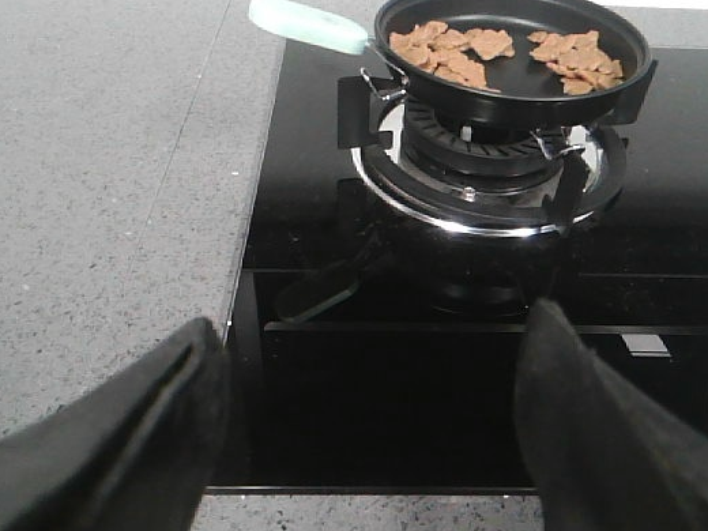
<question>Between the point at (237, 424) and the point at (25, 277), which is at greater depth? Answer in a sentence.</question>
<answer>The point at (25, 277) is the more distant one.</answer>
<question>Could you estimate how far the point at (582, 267) is from the camera? No need to be exact. Tell me briefly.</question>
<answer>Approximately 15 in.</answer>
<question>Report the point-to-point distance between the point at (328, 82) and the point at (108, 473). No need to be exact. Tell me briefly.</question>
<answer>Around 19 in, point to point.</answer>
<question>Need to know the nearer one: the point at (485, 499) or the point at (153, 507). Answer in a sentence.</question>
<answer>That's the point at (153, 507).</answer>
<question>what depth is the point at (108, 473) at
No need to be exact. Answer in a sentence.</question>
<answer>It's roughly 3 in from the lens.</answer>
<question>distance between the point at (25, 277) and the point at (153, 507)? No need to be exact. Answer in a sentence.</question>
<answer>That's roughly 13 in.</answer>
<question>Estimate the distance between the camera and the point at (328, 82). No need to be exact. Tell me briefly.</question>
<answer>Maybe 21 in.</answer>
<question>I want to know how far the point at (485, 499) is from the point at (582, 267). No need to be exact. Tell me briefly.</question>
<answer>Straight line: 6 in.</answer>
